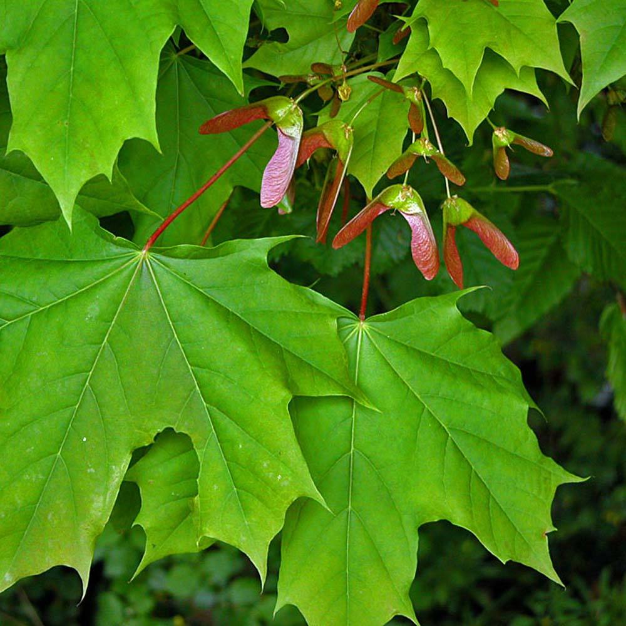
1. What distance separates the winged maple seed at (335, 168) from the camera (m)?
0.426 meters
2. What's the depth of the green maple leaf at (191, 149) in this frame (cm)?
44.2 centimeters
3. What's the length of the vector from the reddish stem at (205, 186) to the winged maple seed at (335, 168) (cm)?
4.6 centimeters
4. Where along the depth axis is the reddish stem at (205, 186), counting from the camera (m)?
0.418 meters
